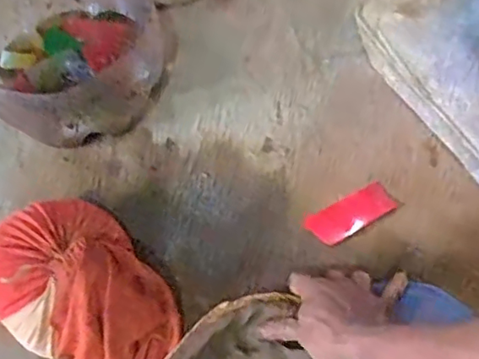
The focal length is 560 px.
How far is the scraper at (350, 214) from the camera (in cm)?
67.9
